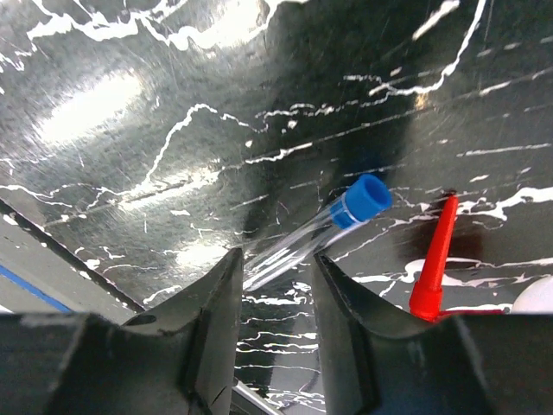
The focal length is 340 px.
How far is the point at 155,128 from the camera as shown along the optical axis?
0.383ft

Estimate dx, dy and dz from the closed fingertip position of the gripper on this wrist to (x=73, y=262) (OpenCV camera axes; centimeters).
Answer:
(-12.1, 1.1, 4.9)

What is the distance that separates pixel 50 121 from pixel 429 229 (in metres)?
0.146

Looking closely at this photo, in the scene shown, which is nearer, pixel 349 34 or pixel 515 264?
pixel 349 34

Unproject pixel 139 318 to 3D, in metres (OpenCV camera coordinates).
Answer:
(-0.031, 0.024, 0.075)

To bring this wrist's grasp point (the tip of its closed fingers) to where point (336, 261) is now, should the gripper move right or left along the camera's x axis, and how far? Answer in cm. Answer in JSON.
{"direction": "right", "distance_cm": 2.7}

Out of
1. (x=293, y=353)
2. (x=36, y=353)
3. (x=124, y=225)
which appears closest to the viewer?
(x=36, y=353)

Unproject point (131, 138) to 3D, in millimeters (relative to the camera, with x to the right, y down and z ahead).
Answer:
(-54, -26, 122)

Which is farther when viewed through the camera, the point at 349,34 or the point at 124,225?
the point at 124,225

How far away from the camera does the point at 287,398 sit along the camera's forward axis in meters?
0.304

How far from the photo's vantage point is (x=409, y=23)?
0.262ft

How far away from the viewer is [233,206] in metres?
0.137

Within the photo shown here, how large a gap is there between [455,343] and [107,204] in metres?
0.154

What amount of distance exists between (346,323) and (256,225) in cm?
7.7

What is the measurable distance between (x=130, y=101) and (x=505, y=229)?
13.7 cm

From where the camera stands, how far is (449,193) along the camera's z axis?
11.3cm

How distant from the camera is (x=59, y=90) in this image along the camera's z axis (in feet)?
0.371

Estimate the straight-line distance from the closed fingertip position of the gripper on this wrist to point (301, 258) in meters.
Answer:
0.012

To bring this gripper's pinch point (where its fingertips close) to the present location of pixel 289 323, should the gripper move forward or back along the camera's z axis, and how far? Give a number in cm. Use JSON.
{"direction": "forward", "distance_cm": 5.1}

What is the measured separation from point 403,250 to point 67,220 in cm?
15.9

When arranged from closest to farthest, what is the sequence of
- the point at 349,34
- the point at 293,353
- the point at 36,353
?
the point at 36,353, the point at 349,34, the point at 293,353

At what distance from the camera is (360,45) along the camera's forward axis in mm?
85

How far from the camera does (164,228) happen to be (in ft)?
0.515

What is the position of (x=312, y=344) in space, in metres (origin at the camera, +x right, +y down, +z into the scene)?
(0.021, 0.085, 0.215)

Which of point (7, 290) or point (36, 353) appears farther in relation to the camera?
point (7, 290)

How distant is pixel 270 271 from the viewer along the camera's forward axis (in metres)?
0.165

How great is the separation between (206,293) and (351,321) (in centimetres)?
4.1
